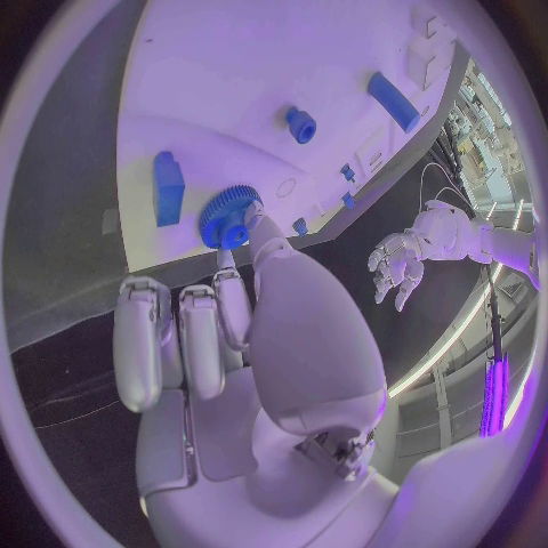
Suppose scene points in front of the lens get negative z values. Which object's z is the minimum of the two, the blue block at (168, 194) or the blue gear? the blue gear
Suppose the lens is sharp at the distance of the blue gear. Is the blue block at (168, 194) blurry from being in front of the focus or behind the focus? in front of the focus
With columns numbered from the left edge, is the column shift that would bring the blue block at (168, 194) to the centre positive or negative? positive
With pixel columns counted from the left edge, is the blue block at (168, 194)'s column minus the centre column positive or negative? negative
